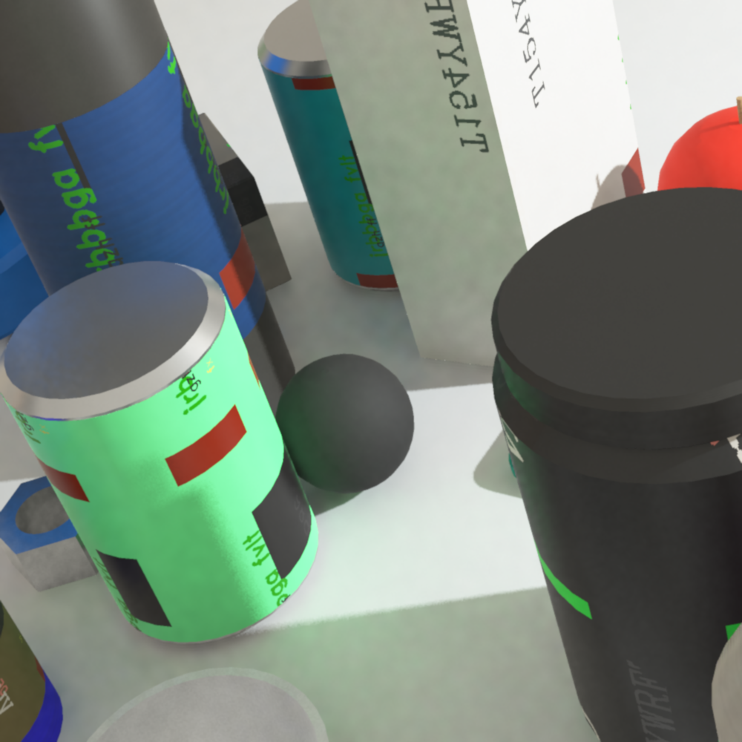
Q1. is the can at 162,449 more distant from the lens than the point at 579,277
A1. yes

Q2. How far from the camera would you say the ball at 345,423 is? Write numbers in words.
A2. fifty centimetres

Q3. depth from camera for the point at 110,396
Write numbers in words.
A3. forty-three centimetres

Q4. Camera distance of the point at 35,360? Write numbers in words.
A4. forty-five centimetres

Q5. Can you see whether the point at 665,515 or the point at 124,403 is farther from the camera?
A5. the point at 124,403

